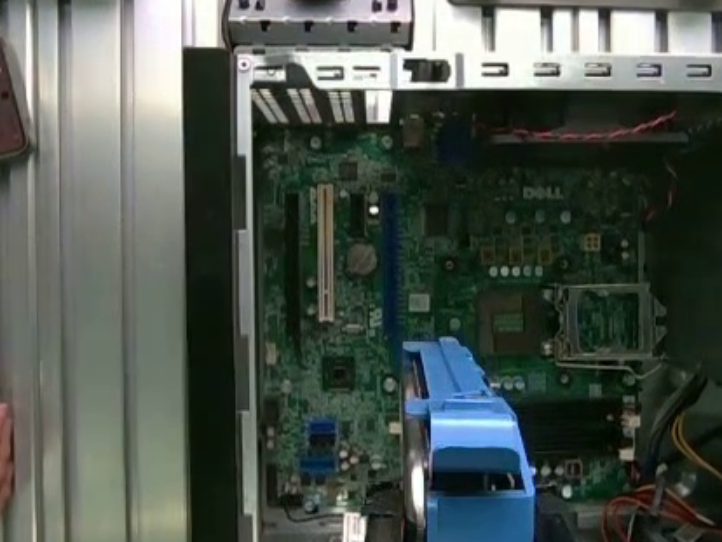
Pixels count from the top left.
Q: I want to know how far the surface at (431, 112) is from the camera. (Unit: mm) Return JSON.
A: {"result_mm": 382}
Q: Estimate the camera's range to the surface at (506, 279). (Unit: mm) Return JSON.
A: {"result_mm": 439}
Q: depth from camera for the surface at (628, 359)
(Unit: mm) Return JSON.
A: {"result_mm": 433}
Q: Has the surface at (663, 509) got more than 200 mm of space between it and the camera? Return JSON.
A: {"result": true}
